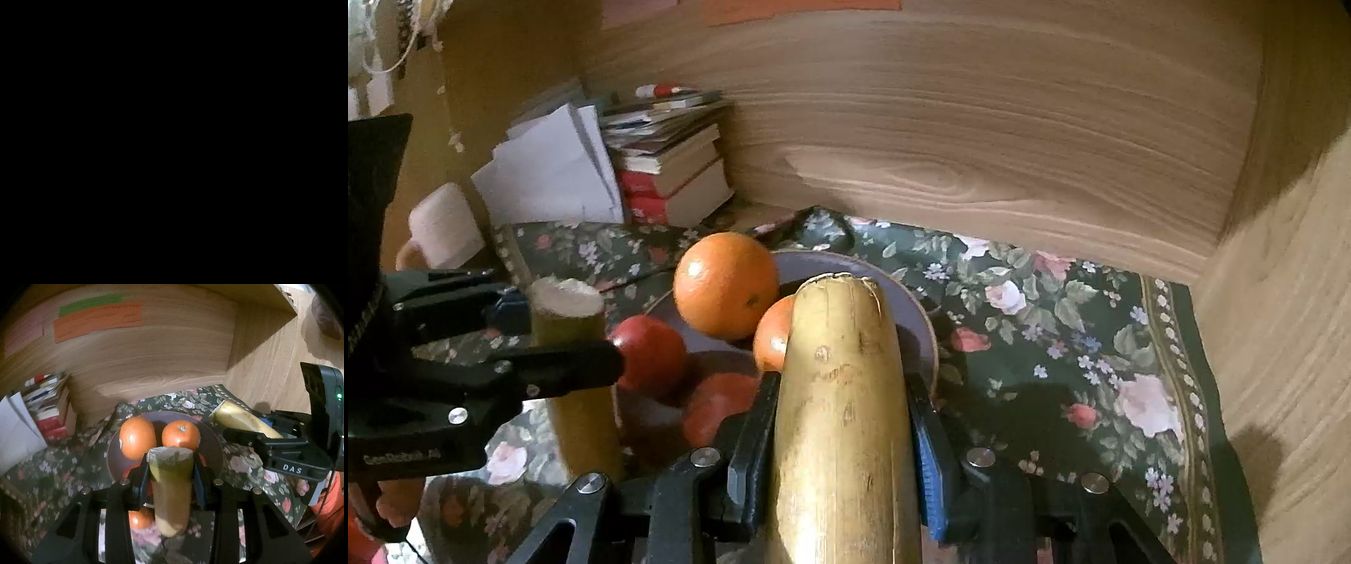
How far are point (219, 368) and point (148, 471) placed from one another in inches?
17.45

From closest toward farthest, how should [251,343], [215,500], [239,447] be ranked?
[215,500], [239,447], [251,343]

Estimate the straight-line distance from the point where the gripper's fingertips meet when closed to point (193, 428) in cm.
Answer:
9.1

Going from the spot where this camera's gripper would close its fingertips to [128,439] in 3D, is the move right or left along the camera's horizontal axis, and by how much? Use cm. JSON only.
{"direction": "left", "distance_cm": 5.8}

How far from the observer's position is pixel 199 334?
1.025 ft

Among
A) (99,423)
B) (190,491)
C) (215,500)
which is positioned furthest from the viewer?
(99,423)

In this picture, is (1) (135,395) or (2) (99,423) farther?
(1) (135,395)

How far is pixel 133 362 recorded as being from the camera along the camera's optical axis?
0.971 feet

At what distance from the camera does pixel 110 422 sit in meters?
0.284

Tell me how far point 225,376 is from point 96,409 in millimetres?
456

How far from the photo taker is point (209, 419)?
0.310m

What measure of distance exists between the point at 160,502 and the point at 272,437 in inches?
5.65

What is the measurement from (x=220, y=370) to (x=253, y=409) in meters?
0.181

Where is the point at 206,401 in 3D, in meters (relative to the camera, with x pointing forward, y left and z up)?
(0.391, -0.105, 0.066)

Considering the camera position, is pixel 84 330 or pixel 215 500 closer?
pixel 215 500

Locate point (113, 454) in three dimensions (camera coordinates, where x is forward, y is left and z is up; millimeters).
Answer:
(200, 97, -52)

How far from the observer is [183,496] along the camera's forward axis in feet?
0.326

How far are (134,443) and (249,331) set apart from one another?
1.464 ft

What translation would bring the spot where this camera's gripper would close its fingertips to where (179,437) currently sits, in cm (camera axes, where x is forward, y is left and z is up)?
(6.8, -1.2, 1.3)

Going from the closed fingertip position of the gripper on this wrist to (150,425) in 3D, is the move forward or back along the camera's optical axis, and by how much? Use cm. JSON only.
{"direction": "forward", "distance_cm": 6.0}

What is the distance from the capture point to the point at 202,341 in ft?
1.094

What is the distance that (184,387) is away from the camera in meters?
0.407

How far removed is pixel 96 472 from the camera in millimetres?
185

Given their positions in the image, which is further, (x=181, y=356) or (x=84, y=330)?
(x=181, y=356)

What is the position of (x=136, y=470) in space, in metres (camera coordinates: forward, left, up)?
(0.092, 0.027, -0.036)

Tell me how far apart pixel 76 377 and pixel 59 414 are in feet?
0.355

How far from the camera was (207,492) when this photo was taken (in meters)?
0.071
